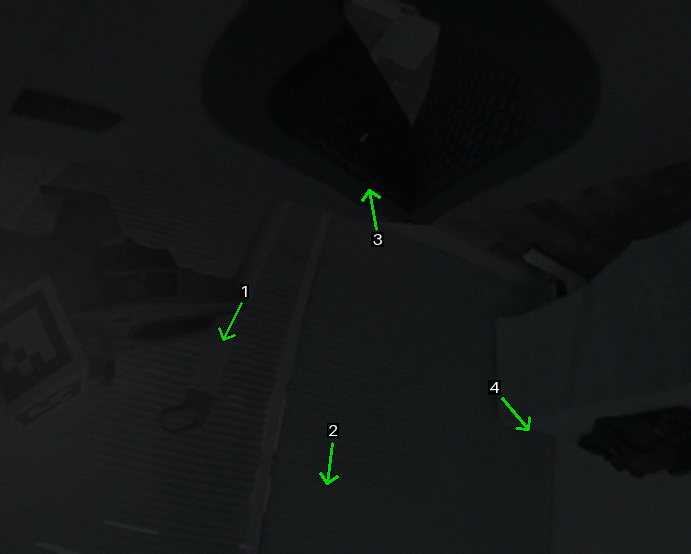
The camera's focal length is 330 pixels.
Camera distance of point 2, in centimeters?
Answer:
80.5cm
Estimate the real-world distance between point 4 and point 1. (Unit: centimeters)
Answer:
115.5cm
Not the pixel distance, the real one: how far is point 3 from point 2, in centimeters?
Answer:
92.1cm
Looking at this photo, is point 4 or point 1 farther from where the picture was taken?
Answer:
point 4
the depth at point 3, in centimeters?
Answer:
10.1cm
